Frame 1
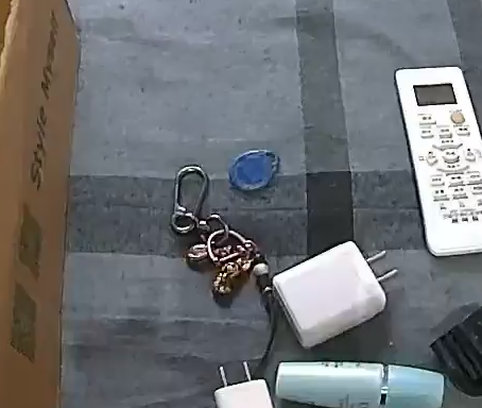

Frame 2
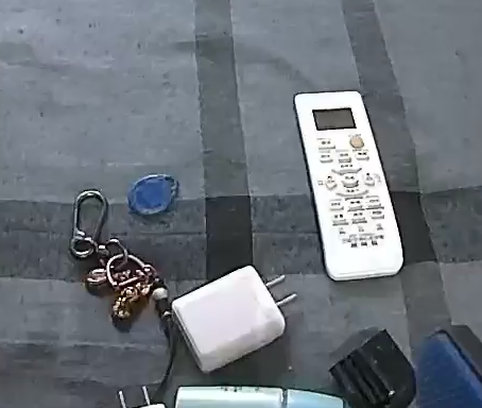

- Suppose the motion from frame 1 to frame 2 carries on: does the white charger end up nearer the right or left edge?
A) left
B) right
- A
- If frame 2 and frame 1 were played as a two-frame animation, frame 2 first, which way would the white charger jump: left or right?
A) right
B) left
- A
